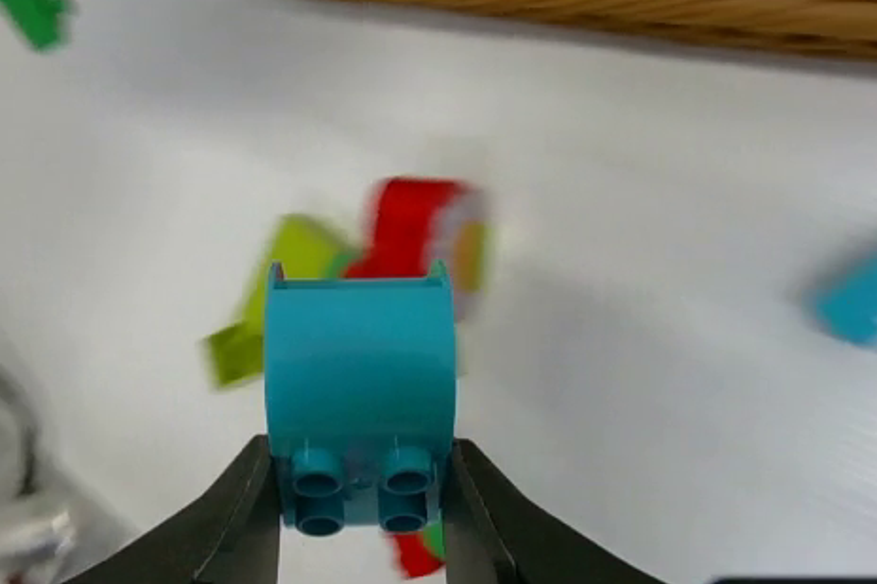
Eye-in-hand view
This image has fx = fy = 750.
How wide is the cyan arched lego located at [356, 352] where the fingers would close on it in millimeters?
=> 33
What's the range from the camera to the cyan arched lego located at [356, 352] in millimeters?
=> 130
